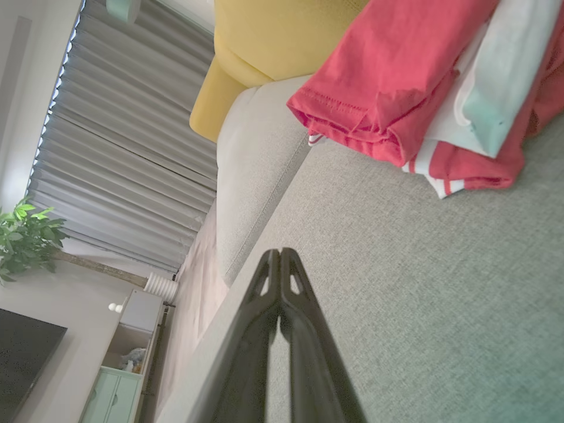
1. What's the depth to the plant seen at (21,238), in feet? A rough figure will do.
9 feet or so.
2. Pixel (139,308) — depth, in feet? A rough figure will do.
Around 9 feet.
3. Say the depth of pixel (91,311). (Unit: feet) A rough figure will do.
The camera is 9 feet from pixel (91,311).
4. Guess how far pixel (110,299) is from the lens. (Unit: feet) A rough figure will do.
Maybe 10 feet.
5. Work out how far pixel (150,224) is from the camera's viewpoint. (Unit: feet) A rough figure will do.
Maybe 12 feet.
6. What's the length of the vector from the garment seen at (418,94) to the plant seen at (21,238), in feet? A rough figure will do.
That's roughly 12 feet.
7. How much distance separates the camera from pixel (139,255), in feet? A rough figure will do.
Roughly 13 feet.
